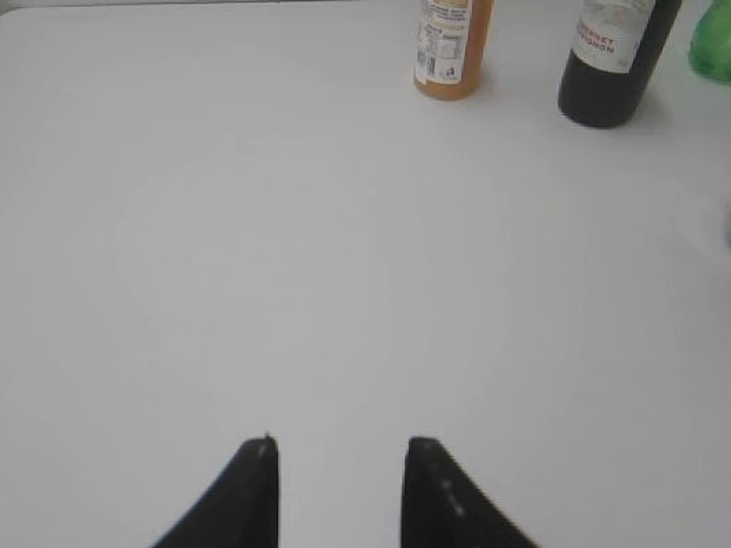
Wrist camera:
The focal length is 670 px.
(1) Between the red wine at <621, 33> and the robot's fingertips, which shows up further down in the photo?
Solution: The robot's fingertips.
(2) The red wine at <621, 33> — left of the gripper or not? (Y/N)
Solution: N.
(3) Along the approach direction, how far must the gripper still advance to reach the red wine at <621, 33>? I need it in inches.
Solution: 15.2 inches.
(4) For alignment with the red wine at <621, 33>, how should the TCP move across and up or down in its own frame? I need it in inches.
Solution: Right 7.4 inches / up 3.4 inches.
